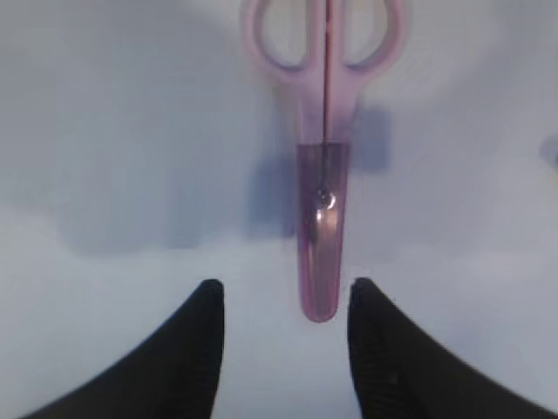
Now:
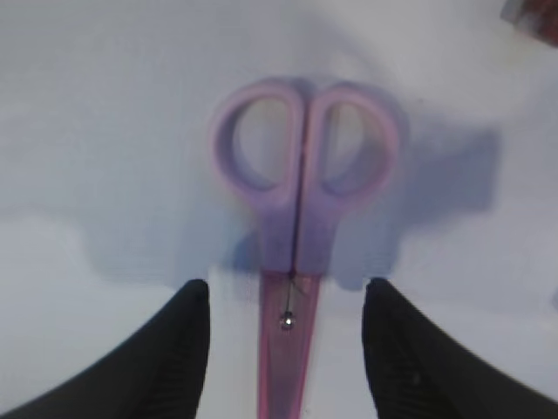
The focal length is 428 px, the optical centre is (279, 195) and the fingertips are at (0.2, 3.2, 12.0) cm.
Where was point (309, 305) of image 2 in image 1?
[341, 177]
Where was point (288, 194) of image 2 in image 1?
[317, 70]
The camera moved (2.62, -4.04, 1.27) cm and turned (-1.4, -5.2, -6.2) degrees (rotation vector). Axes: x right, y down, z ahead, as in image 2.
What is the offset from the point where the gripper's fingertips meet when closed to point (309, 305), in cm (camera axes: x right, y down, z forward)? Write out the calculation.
Same point in image 1: (341, 177)
Lens distortion: small
With the camera's turn undone = (341, 177) rotated by (1.4, 5.2, 6.2) degrees = (384, 175)
Disparity in y = 175 − 305 = -130 px
Pixels from centre = 175 − 195 = -20 px
Depth = (focal length × move down − pixels from centre × move ahead) / disparity = (428 × (-4.04) − (-20) × 1.27) / (-130) = (-1729.12 − (-25.4)) / (-130) = -1703.72 / (-130) = 13.1 cm
Right of the camera = (x − centre x) × depth / focal length = (309 − 279) × 13.1 / 428 = 0.9 cm
Down from the camera = (y − centre y) × depth / focal length = (305 − 195) × 13.1 / 428 = 3.4 cm
From the fingertips = (right, down, depth) − fingertips = (0.9, 3.4, 13.1) − (0.2, 3.2, 12.0) = (0.7, 0.2, 1.1) cm
Is that point where the fingertips would close? maybe
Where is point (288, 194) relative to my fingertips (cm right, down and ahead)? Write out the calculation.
Same point in image 1: (317, 70)
Lens distortion: small
With the camera's turn undone = (317, 70) rotated by (1.4, 5.2, 6.2) degrees = (371, 64)
Disparity in y = 64 − 194 = -130 px
Pixels from centre = 64 − 195 = -131 px
Depth = (focal length × move down − pixels from centre × move ahead) / disparity = (428 × (-4.04) − (-131) × 1.27) / (-130) = (-1729.12 − (-166.37)) / (-130) = -1562.75 / (-130) = 12.0 cm
Right of the camera = (x − centre x) × depth / focal length = (288 − 279) × 12.0 / 428 = 0.3 cm
Down from the camera = (y − centre y) × depth / focal length = (194 − 195) × 12.0 / 428 = 0.0 cm
From the fingertips = (right, down, depth) − fingertips = (0.3, 0.0, 12.0) − (0.2, 3.2, 12.0) = (0.1, -3.2, 0.0) cm
Is that point where the fingertips would close? no
